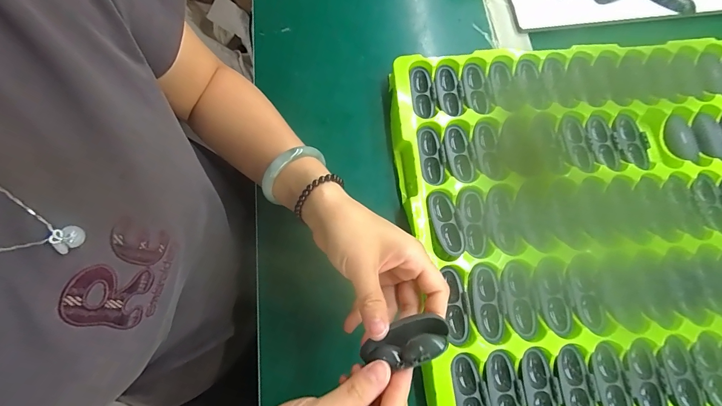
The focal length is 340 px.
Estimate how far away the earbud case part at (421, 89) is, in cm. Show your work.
Edges: (418, 66), (425, 118)
Physical span ≈ 5.9 cm
Apparent span = √((425 − 418)² + (118 − 66)²) = 52 px
Distance from the camera = focal length × physical span / apparent span = 340 × 5.9 / 52 = 38.6 cm
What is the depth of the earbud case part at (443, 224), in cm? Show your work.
Edges: (433, 192), (456, 258)
Physical span ≈ 6.8 cm
Apparent span = √((456 − 433)² + (258 − 192)²) = 70 px
Distance from the camera = focal length × physical span / apparent span = 340 × 6.8 / 70 = 33.0 cm
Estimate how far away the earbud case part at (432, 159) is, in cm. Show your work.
Edges: (426, 126), (435, 185)
Physical span ≈ 6.3 cm
Apparent span = √((435 − 426)² + (185 − 126)²) = 60 px
Distance from the camera = focal length × physical span / apparent span = 340 × 6.3 / 60 = 35.7 cm
